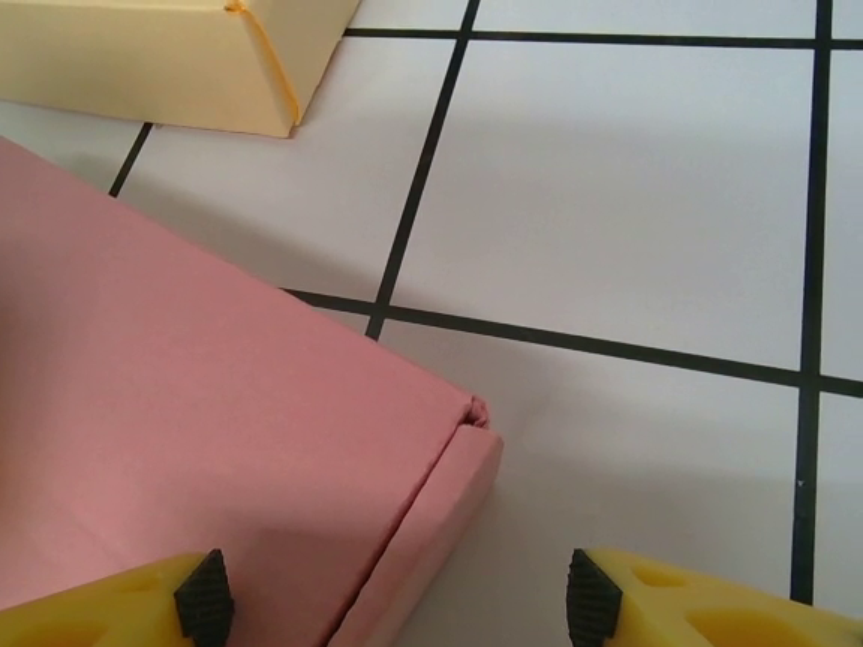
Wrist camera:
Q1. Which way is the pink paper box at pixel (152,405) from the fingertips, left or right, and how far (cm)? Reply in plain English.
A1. The lateral offset of the pink paper box at pixel (152,405) from the gripper fingertips is 4.6 centimeters left.

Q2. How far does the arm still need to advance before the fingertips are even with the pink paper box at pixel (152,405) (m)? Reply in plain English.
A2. To be level with the pink paper box at pixel (152,405), the gripper must still advance 0.029 meters.

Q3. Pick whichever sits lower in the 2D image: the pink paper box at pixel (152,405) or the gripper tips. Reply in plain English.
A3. The gripper tips are lower in the 2D image.

